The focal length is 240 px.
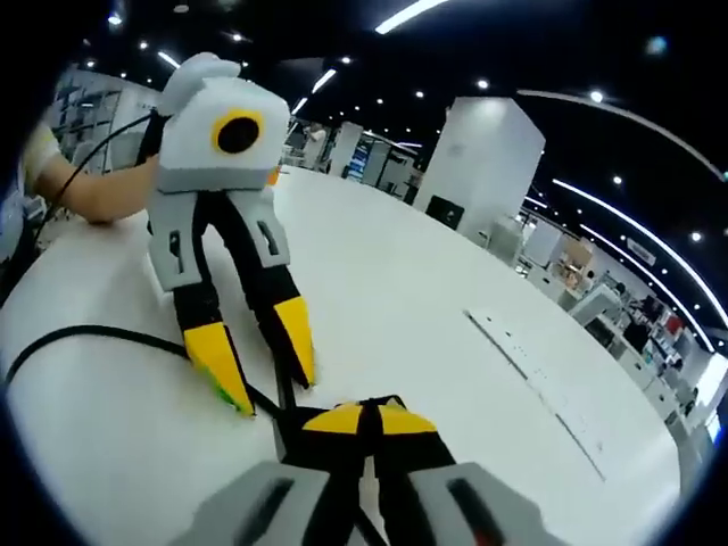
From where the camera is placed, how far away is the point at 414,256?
442 millimetres

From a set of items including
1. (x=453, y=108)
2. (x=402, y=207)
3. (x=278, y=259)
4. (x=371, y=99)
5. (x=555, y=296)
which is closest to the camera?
(x=278, y=259)

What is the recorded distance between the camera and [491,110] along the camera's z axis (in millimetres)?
1999

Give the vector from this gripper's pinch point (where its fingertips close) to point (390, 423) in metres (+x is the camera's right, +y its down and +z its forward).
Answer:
(-0.002, -0.001, -0.043)

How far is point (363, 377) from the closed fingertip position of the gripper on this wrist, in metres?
0.029

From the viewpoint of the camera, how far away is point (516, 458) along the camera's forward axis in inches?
4.44

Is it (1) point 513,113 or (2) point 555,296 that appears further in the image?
(1) point 513,113

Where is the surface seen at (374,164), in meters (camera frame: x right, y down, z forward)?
(0.199, -3.287, 5.800)

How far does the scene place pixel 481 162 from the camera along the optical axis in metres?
2.239

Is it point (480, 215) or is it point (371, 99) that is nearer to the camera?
point (480, 215)

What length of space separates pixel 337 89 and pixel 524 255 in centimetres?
456.0

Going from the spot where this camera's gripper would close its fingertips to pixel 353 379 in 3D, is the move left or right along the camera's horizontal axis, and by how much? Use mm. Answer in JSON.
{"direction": "left", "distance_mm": 21}

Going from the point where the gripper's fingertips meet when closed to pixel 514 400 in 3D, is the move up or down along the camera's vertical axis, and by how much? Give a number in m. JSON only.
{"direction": "down", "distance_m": 0.049}

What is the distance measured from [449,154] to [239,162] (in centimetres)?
319.6

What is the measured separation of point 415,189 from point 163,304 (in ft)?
11.997

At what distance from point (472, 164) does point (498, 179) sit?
0.358m

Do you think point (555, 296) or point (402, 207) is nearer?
point (402, 207)

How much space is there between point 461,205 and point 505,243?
29.64 inches

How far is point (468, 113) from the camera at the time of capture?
2.279 metres

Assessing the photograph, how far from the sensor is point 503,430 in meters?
0.136

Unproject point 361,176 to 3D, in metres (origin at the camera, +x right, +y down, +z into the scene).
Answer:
(-0.173, -3.085, 6.186)

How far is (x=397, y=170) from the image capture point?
18.725 feet

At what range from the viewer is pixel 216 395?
9.9 cm

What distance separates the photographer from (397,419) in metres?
0.089

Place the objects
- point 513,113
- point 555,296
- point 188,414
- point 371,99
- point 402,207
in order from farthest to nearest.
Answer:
point 371,99, point 513,113, point 555,296, point 402,207, point 188,414

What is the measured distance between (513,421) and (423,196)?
3.194m

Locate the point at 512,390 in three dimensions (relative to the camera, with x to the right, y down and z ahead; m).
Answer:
(0.139, 0.099, 0.183)
